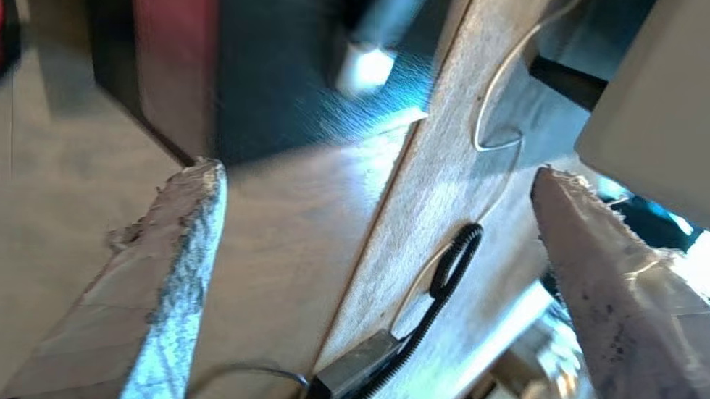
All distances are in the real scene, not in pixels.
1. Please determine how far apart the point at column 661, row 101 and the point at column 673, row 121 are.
2.8 centimetres
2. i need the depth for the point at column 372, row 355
87.2 centimetres
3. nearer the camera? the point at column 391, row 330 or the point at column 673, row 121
The point at column 673, row 121
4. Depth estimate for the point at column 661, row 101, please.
58.2 centimetres
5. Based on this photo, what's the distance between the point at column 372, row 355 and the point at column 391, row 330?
8.6 centimetres
